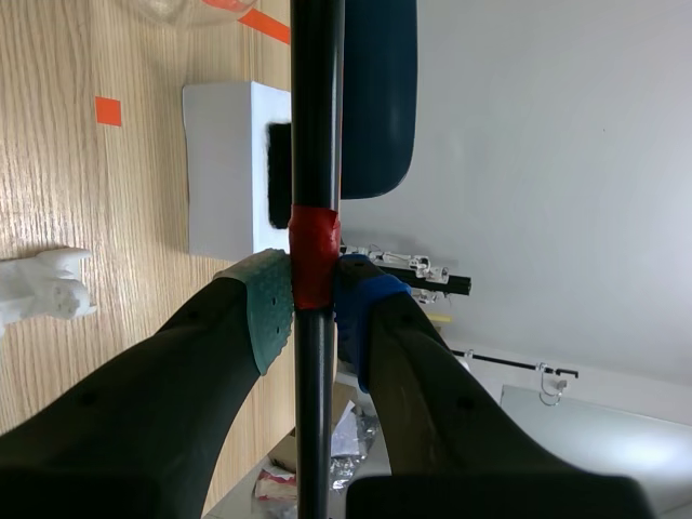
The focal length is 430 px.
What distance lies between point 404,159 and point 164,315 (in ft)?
1.56

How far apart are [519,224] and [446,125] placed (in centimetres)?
50.4

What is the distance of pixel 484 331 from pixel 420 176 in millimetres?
829

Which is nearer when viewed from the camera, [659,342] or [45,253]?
[45,253]

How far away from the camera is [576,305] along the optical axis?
180.6 centimetres

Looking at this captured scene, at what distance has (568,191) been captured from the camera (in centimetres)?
160.3

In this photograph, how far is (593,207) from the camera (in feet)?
5.23

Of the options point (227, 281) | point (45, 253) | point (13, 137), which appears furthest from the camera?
point (45, 253)

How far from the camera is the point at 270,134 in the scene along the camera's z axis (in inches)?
14.48

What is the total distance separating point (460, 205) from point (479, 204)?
8.2cm

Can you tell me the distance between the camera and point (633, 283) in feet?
5.47

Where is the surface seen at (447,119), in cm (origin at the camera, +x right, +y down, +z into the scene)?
(37.0, -54.2, 166.0)

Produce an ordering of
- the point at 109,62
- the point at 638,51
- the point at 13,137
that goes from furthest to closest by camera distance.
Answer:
1. the point at 638,51
2. the point at 109,62
3. the point at 13,137

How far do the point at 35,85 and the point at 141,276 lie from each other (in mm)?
158

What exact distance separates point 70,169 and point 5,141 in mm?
41

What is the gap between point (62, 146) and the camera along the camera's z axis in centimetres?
28.7

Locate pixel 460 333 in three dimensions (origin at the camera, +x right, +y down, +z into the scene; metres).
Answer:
(0.539, 0.385, 2.132)

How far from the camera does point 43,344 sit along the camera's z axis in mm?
294

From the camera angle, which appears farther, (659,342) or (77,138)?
(659,342)

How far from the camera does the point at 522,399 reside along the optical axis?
86.81 inches

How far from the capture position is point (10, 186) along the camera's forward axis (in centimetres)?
26.3

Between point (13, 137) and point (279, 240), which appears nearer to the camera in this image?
point (13, 137)

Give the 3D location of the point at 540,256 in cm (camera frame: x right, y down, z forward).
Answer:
(78.5, -0.2, 176.8)
